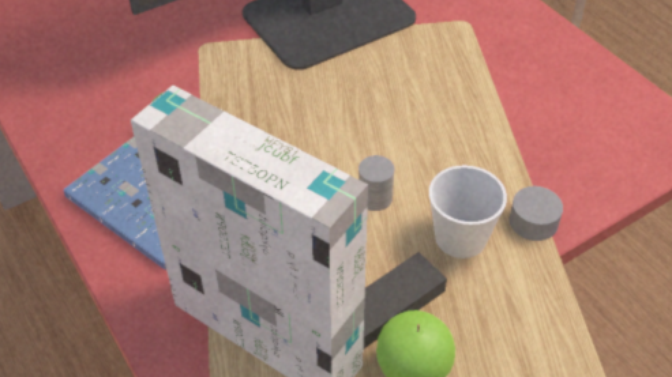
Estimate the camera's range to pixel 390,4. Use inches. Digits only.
50.8
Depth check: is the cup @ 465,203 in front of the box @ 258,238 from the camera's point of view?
no
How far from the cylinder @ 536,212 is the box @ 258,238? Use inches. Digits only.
15.3
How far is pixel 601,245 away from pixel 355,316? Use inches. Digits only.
57.3
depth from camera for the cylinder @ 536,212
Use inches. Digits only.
39.5
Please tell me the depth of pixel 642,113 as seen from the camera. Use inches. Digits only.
45.4
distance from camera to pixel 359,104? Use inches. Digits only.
45.9
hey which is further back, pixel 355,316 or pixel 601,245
pixel 601,245
